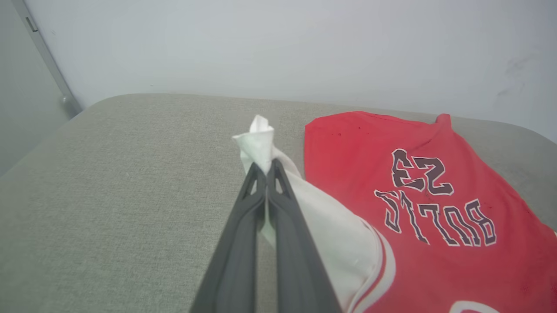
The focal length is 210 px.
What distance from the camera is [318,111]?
1.507ft

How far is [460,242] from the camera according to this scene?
23.5 centimetres

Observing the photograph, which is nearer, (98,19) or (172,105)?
(172,105)

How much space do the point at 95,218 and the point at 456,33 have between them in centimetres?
85.8

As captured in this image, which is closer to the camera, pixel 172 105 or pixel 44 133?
pixel 172 105

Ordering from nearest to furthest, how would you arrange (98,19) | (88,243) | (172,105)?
(88,243)
(172,105)
(98,19)

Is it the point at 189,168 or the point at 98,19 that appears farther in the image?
the point at 98,19

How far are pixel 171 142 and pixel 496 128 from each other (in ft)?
2.338

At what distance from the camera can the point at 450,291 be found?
7.62 inches

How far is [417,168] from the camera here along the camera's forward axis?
326 millimetres

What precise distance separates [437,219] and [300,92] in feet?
1.647

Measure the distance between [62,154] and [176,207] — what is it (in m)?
0.223

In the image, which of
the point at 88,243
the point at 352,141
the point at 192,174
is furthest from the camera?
the point at 352,141

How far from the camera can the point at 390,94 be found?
666mm

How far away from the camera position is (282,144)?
34.5 cm

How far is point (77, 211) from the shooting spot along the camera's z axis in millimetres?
236

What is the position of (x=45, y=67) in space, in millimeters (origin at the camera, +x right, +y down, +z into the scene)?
(-671, -238, 577)

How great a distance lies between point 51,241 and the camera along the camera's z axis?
20.8 centimetres

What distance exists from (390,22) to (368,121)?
341 millimetres

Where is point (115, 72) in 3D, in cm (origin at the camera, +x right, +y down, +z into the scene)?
(-48.8, -23.3, 62.8)

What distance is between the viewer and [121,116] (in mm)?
395

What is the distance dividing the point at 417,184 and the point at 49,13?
929 mm

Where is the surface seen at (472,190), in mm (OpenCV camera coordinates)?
(281, 59, 295)
